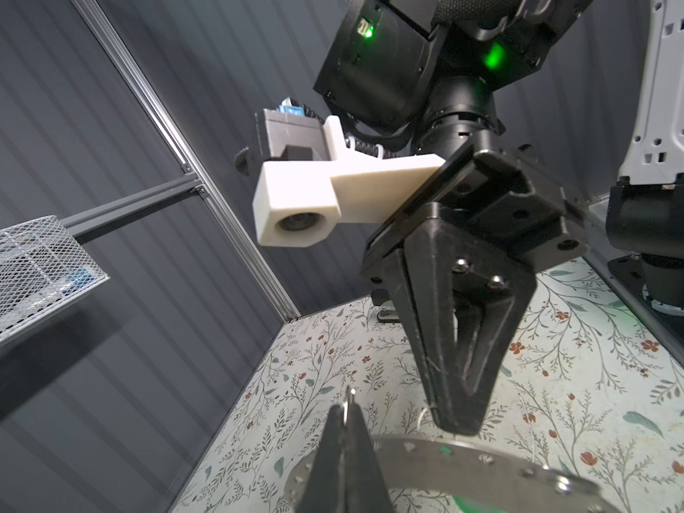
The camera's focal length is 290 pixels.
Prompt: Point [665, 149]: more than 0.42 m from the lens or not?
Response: No

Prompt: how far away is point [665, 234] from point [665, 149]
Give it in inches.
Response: Roughly 2.9 in

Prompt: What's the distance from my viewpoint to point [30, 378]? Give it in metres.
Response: Roughly 0.420 m

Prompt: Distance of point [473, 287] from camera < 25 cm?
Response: Yes

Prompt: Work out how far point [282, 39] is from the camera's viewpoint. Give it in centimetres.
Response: Roughly 59.5 cm

